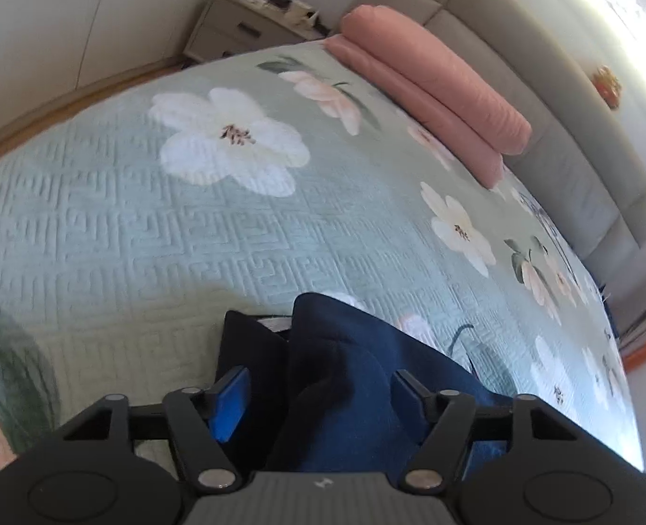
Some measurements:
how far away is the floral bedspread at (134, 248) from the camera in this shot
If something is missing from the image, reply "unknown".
~210 mm

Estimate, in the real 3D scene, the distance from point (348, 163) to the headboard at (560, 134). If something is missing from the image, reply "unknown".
~1335 mm

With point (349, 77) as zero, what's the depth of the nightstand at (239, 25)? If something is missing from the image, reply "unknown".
~423 mm

